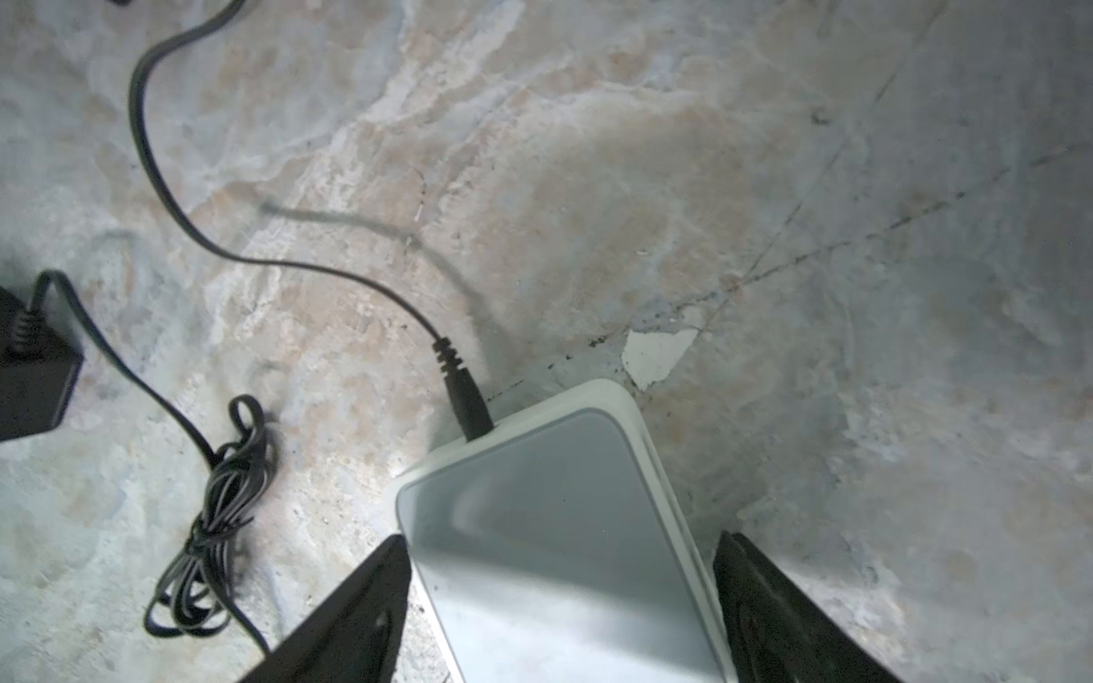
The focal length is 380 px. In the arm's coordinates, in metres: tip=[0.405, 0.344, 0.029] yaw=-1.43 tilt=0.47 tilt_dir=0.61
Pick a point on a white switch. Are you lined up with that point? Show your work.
White switch: pixel (550, 519)
Going straight down, the gripper lands at: (558, 555)
Gap right in the image ≈ -0.002 m
Gap up in the image ≈ 0.009 m
Image right, in the arm's axes = (cos(yaw), sin(yaw)) = (cos(-1.43), sin(-1.43)) = (0.140, -0.990)
Image up, in the arm's axes = (-sin(yaw), cos(yaw)) = (0.990, 0.140)
Move = gap right × image right + gap up × image up = -0.002 × (0.140, -0.990) + 0.009 × (0.990, 0.140) = (0.009, 0.003) m
Target = tip + move = (0.405, 0.344) + (0.009, 0.003) = (0.414, 0.347) m
Length of the move = √(0.009² + 0.003²) = 0.009 m
Lined up (within 0.02 m)? 0.009 < 0.02, so yes
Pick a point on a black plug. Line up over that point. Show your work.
Black plug: pixel (467, 404)
Going straight down, the gripper lands at: (558, 555)
Gap right in the image ≈ -0.029 m
Gap up in the image ≈ 0.030 m
Image right, in the arm's axes = (cos(yaw), sin(yaw)) = (cos(-1.43), sin(-1.43)) = (0.140, -0.990)
Image up, in the arm's axes = (-sin(yaw), cos(yaw)) = (0.990, 0.140)
Move = gap right × image right + gap up × image up = -0.029 × (0.140, -0.990) + 0.030 × (0.990, 0.140) = (0.026, 0.033) m
Target = tip + move = (0.405, 0.344) + (0.026, 0.033) = (0.431, 0.377) m
Length of the move = √(0.026² + 0.033²) = 0.042 m
Lined up to begin with (within 0.02 m)? 0.042 ≥ 0.02, so no
